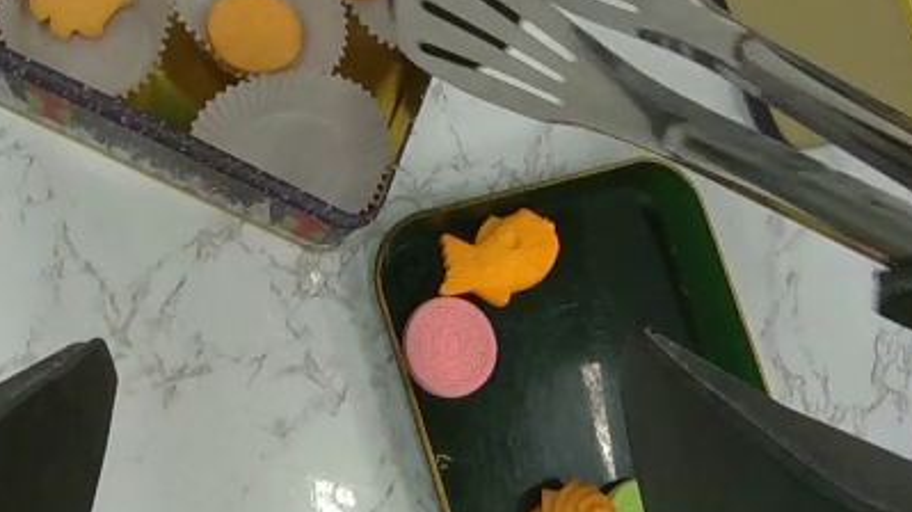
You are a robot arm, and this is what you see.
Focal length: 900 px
quick one: gripper goes right, does it move away from the pink cookie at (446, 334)? Yes or no?
=> No.
Would moving the gripper ahead by 10 inches carry its fingertips past the pink cookie? Yes or no?
=> Yes.
